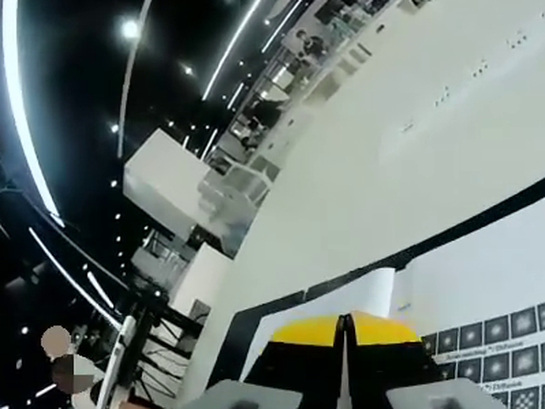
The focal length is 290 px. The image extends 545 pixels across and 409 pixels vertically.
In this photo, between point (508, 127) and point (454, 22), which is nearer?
point (508, 127)

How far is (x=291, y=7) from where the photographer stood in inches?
179.20

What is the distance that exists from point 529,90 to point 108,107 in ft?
13.55

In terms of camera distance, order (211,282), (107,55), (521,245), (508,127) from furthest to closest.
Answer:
(107,55) → (211,282) → (508,127) → (521,245)

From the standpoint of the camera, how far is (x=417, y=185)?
17.0 cm

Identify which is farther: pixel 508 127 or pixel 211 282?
pixel 211 282

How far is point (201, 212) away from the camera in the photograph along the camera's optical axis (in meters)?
4.27

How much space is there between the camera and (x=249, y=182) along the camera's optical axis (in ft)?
10.68

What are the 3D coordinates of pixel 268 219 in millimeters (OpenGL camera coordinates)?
(-8, -28, -541)

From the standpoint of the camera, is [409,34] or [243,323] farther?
[409,34]

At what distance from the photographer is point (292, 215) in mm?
400

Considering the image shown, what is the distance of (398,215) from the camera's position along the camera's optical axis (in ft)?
0.56

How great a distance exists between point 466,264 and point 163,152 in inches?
194.95

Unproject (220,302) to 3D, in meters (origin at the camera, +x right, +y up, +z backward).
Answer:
(-0.101, -0.178, -0.503)

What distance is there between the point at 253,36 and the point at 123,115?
2.81 meters

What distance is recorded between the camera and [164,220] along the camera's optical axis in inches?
182.56

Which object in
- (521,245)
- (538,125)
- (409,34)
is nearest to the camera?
(521,245)

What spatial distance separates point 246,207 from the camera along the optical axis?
3.59 m

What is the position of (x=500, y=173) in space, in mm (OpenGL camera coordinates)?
(107, 14, -106)

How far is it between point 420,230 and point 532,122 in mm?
87

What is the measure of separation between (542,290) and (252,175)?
3.15 meters

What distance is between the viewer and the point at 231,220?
399.3 centimetres

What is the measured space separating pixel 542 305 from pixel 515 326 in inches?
0.41
